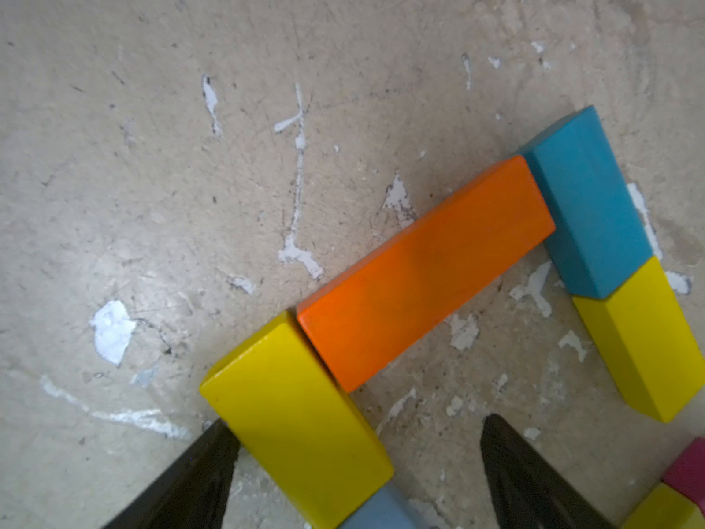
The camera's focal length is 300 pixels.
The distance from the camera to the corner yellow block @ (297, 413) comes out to 3 in.
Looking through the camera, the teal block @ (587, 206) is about 4 in away.
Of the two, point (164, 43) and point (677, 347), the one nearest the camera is point (164, 43).
